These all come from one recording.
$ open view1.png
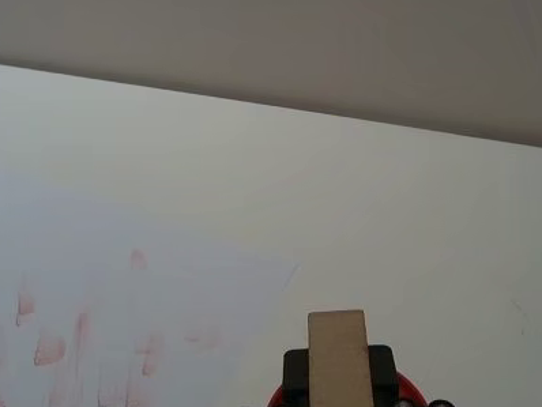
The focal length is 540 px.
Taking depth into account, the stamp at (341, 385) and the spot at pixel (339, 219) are 157mm apart.
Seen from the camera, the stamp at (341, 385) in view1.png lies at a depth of 148mm.
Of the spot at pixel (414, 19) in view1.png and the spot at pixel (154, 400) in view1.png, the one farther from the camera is the spot at pixel (414, 19) in view1.png.
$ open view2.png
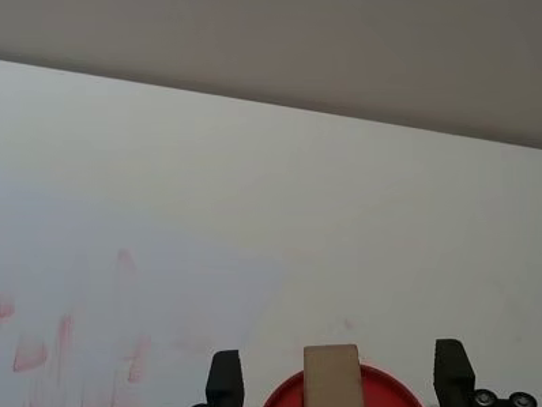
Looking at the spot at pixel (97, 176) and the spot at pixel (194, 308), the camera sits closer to the spot at pixel (194, 308).
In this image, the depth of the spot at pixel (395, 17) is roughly 316mm.
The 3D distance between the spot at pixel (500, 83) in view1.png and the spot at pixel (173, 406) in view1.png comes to 264mm.
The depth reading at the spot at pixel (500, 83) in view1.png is 326mm.
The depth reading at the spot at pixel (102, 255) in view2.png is 276mm.
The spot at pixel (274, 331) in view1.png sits 247mm from the camera.
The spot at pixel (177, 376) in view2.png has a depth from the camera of 225mm.
